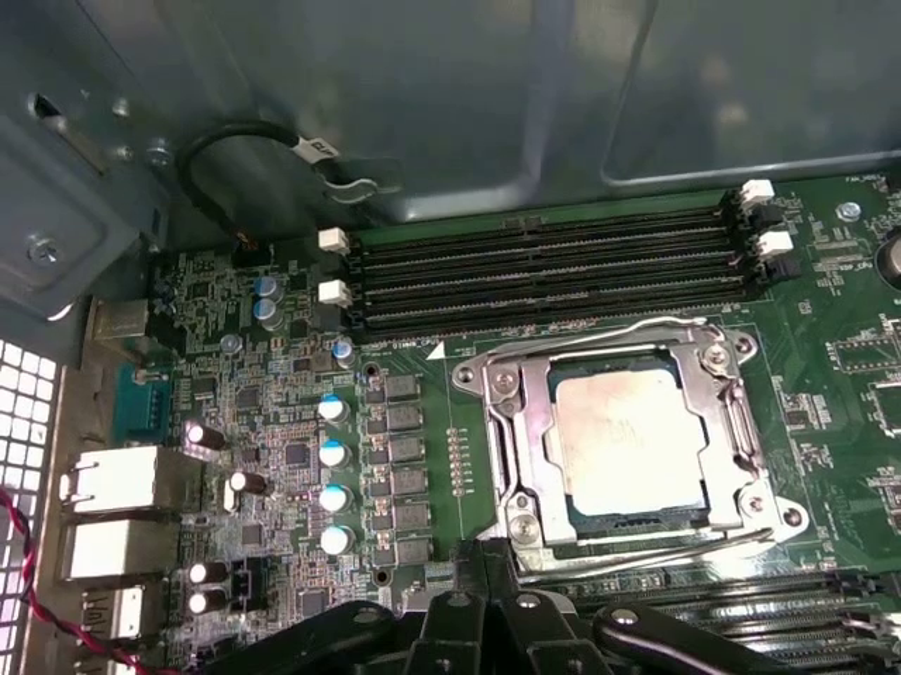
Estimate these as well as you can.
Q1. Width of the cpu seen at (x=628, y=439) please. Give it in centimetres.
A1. 5

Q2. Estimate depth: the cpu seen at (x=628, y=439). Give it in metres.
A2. 0.17

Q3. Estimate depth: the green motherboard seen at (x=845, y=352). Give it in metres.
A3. 0.19

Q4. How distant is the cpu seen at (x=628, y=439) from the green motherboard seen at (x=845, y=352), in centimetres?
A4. 8

